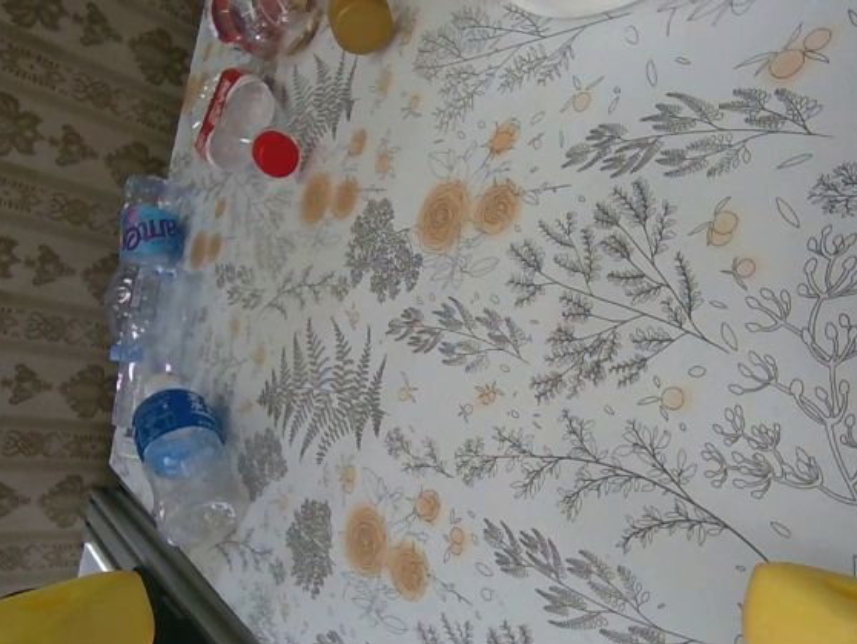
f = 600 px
(1) Are the gripper's fingertips right or left of the bottle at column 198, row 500 from this viewpoint?
Solution: Right.
(2) Keeping the camera still, which direction would the red cap at column 274, row 149 have to move to be centred left-to-right in the image? Answer left or right.
Solution: Right.
(3) Does the red cap at column 274, row 149 need to move down or up in the image so that it reaches the bottle?
Solution: Down.
